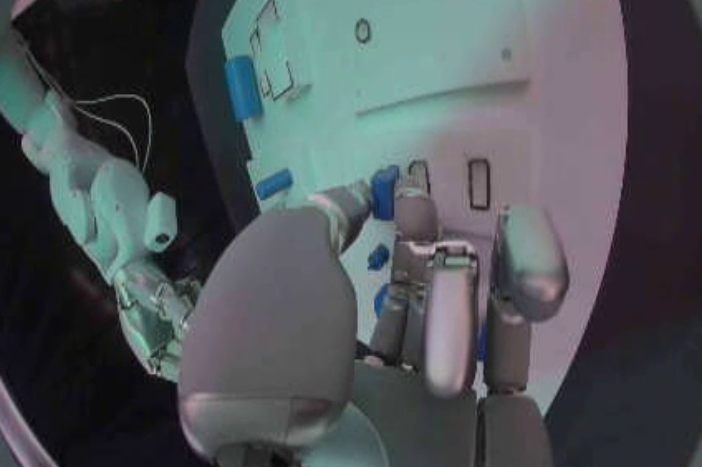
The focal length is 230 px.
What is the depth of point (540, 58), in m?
0.065
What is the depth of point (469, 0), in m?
0.073
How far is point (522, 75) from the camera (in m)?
0.072
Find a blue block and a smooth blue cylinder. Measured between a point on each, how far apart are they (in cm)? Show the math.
Blue block: pixel (242, 83), depth ≈ 18.5 cm
Smooth blue cylinder: pixel (283, 179), depth ≈ 20.1 cm
Difference across the image ≈ 8.9 cm
Depth difference = 20.1 − 18.5 = 1.6 cm
Total distance = √(difference across the image² + depth difference²) = √(8.9² + 1.6²) = 9.0 cm
